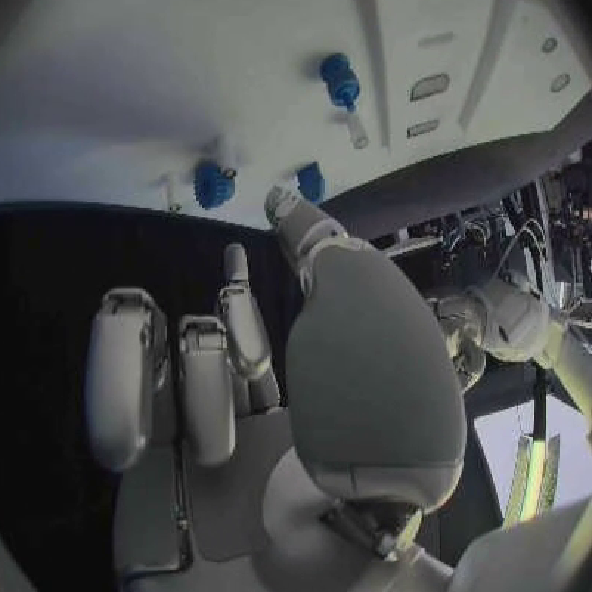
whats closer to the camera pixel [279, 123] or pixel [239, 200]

pixel [279, 123]

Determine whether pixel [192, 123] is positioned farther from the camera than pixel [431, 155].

no

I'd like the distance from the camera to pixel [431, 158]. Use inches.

roughly 6.5 inches

